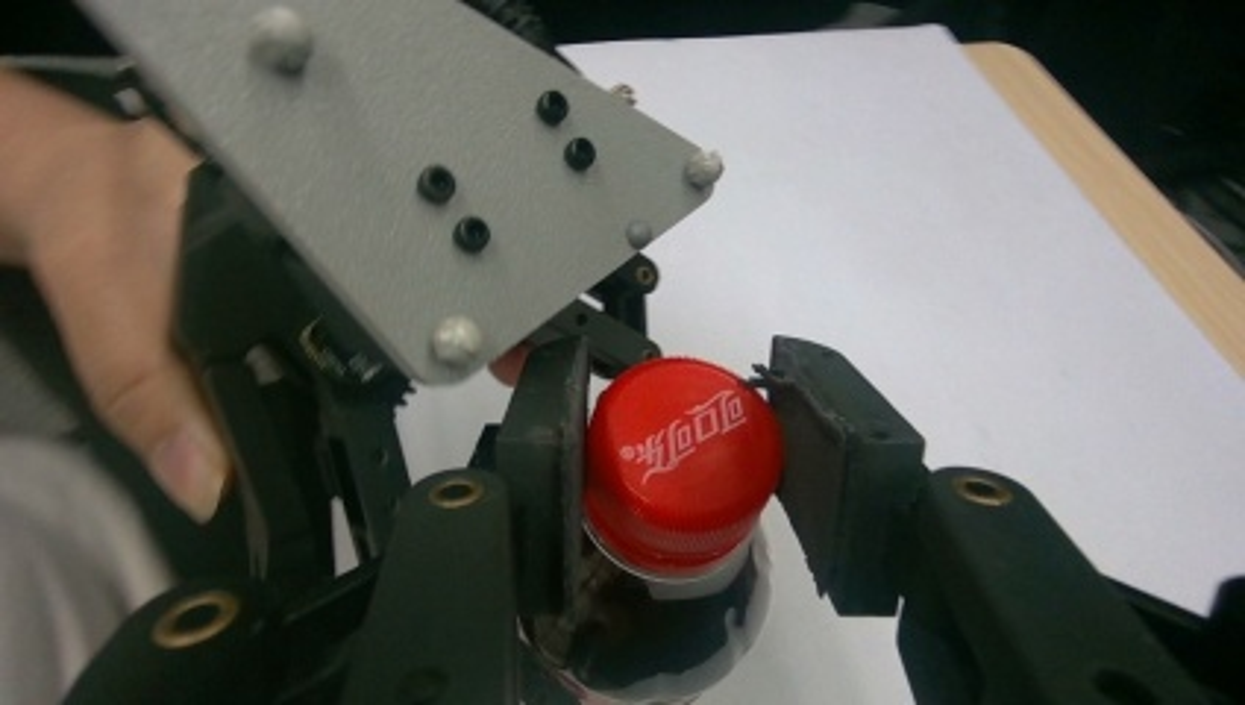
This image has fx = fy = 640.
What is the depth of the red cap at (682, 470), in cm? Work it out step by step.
Real size ≈ 3.8 cm
Opposite edges: (682, 359), (682, 574)
Apparent size = 574 - 359 = 215 px
Distance from the camera = focal length · real size / apparent size = 640 · 3.8 / 215 = 11.3 cm
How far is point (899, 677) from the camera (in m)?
0.261
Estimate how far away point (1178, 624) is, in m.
0.075
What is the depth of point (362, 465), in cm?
10.2
